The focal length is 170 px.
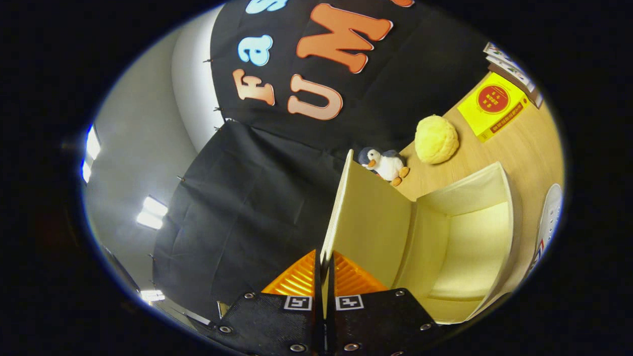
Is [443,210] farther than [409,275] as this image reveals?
Yes

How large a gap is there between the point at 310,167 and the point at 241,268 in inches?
35.41

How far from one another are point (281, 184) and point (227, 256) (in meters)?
0.659

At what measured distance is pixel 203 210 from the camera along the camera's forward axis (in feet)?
2.901

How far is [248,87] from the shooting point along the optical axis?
800mm

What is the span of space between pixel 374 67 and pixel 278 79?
0.485 meters

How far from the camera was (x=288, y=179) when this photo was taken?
109.8cm

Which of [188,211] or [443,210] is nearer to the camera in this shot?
[443,210]

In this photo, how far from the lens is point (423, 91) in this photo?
1.614 feet

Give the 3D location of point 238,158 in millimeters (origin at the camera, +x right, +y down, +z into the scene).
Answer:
(-565, -165, 1092)

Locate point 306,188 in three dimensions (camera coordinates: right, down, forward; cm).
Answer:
(-7.0, 7.7, 110.5)

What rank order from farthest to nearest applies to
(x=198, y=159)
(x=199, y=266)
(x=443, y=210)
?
(x=198, y=159) > (x=199, y=266) > (x=443, y=210)

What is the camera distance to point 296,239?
3.151 ft

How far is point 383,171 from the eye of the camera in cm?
66.1

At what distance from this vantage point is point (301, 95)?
2.542 feet

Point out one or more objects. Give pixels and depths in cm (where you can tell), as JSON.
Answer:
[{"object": "white shoe", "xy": [547, 222]}, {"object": "yellow book", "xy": [492, 111]}, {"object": "yellow fuzzy ball", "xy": [436, 139], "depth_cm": 38.1}, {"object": "cream storage box", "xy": [469, 238]}, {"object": "wooden table", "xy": [520, 147]}, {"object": "small penguin plush", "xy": [383, 164], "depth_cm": 64.5}]

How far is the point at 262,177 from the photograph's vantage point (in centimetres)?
107.7

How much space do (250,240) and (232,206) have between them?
10.61 inches
